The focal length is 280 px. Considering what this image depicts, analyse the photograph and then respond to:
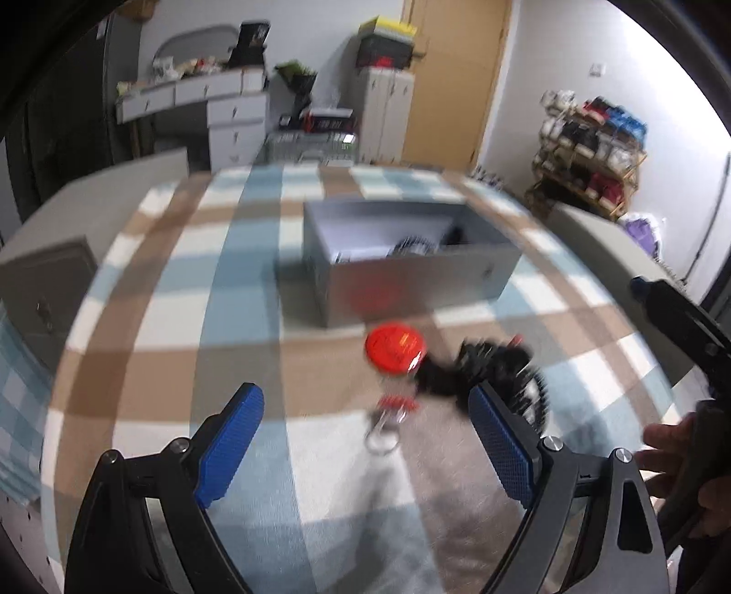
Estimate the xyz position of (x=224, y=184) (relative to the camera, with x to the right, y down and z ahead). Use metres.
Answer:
(-0.240, -0.217, 0.399)

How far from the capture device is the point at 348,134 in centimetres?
122.8

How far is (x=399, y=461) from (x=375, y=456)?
0.047ft

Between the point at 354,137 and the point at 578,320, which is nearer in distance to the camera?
the point at 578,320

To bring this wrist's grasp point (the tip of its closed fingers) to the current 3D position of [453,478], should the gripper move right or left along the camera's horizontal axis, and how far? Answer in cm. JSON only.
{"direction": "right", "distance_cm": 5.3}

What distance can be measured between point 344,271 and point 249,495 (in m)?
0.145

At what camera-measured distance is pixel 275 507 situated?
118 millimetres

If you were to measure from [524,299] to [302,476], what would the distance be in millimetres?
274

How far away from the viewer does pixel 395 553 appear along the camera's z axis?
0.107 meters

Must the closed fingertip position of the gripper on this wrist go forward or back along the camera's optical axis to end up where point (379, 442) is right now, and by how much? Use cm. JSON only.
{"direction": "forward", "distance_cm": 2.5}

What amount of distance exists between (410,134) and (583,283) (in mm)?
2103

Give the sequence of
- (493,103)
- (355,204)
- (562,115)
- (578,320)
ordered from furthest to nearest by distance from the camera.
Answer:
(493,103) > (562,115) > (578,320) > (355,204)

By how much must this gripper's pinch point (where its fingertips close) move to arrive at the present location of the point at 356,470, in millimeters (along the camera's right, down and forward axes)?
(-5, 54, 11)

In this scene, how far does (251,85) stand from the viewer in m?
1.060

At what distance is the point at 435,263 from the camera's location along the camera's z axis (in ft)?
0.647

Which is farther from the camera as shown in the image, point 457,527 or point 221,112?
point 221,112

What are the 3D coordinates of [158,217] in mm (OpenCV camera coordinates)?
(-302, -139, 311)

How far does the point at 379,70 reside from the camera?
112.0 cm

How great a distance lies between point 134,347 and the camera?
168 mm

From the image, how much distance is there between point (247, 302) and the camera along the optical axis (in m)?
0.221

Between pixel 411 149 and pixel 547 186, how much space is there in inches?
44.86

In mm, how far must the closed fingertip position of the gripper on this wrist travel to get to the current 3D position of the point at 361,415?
46

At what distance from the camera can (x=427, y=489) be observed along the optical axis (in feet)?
0.447

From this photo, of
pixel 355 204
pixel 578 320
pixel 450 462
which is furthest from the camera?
pixel 578 320

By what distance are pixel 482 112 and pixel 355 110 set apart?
1233 millimetres

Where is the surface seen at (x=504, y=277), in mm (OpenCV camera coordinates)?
(133, -34, 247)

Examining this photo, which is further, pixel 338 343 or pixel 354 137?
pixel 354 137
